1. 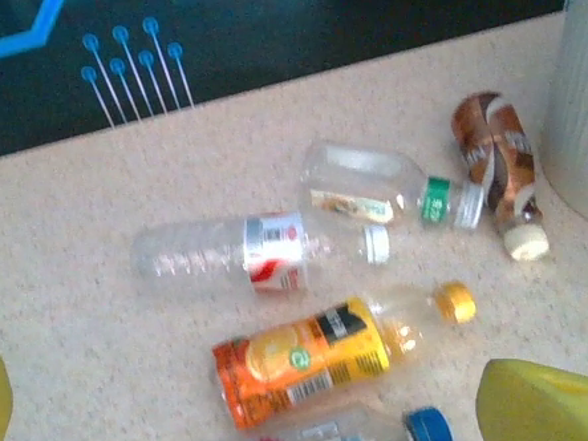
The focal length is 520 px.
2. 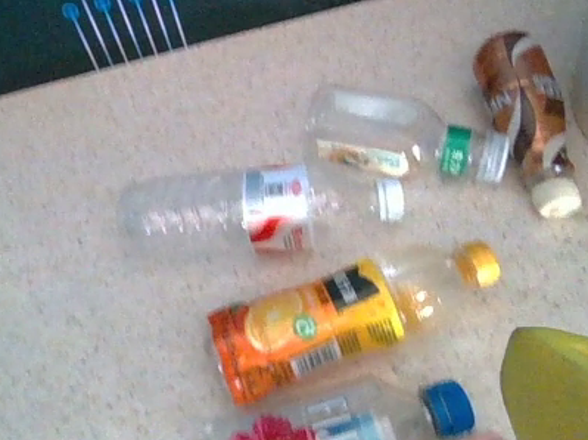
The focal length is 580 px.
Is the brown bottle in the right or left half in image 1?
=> right
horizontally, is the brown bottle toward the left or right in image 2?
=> right
